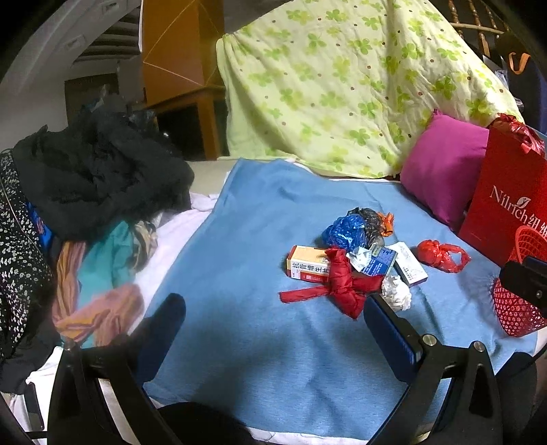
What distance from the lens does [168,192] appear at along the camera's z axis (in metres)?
0.59

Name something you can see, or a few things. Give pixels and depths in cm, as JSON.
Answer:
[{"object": "bow", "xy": [342, 284], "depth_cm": 31.3}]

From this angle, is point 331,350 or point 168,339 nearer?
point 168,339

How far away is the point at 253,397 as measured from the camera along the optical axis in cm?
21.7

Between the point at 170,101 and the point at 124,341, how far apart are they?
1.12m

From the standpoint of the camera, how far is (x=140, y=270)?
1.428 feet

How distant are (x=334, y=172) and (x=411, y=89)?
1.800 ft

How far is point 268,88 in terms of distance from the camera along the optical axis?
2.836ft

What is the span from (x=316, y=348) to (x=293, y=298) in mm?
96

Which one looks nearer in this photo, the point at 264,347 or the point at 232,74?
the point at 264,347

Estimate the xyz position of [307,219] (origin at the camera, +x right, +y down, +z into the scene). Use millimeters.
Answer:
(91, -39, 547)

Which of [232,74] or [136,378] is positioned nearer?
[136,378]

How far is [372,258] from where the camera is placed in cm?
35.0

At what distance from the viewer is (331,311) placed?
31.4 cm

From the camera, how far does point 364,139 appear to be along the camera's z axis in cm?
86.3

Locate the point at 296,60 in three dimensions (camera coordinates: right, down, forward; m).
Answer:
(0.118, -0.875, 0.781)

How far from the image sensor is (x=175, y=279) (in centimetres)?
39.7

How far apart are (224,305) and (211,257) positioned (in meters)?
0.14
